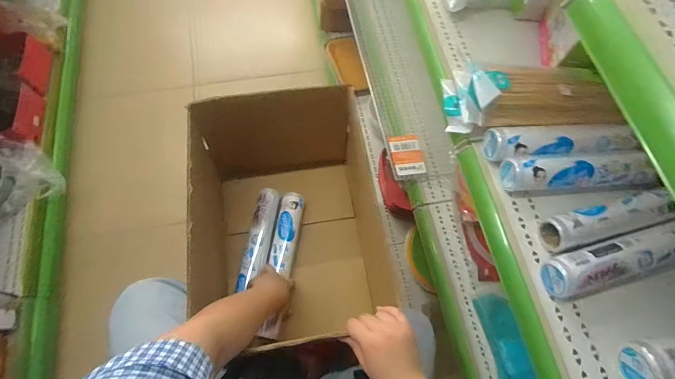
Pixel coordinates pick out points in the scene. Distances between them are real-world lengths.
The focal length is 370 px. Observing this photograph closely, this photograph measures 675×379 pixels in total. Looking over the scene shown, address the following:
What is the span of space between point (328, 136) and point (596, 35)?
1.841 feet

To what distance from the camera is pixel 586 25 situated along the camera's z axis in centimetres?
31.2

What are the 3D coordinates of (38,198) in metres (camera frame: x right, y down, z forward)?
(-0.915, 0.027, 1.125)

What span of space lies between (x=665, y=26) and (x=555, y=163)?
9.22 inches

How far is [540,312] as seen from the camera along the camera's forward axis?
47.1 centimetres

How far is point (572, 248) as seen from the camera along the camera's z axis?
0.468m

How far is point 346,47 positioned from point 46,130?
1.054 m

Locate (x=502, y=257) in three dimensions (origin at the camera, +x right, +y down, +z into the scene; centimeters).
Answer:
(23.1, 9.5, 51.5)

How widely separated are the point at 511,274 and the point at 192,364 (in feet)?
1.346

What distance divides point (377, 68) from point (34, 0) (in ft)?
4.460

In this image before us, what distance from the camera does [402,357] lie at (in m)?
0.459

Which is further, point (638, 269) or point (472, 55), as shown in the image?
point (472, 55)

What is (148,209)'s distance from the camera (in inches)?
64.66

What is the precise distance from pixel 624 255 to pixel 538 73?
27.2 cm

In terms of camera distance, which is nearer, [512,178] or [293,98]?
[512,178]

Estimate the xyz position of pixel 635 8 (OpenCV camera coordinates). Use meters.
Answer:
(0.242, -0.147, 0.298)

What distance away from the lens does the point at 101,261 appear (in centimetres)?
163.3

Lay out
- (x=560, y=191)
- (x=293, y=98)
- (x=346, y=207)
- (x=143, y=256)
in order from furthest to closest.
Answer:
(x=143, y=256) → (x=346, y=207) → (x=293, y=98) → (x=560, y=191)

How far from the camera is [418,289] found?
106.0 centimetres

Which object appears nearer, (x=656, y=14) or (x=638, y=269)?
(x=656, y=14)

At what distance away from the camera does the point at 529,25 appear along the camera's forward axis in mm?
682

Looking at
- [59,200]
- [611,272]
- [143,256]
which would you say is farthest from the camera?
[143,256]

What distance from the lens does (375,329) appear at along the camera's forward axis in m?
0.479
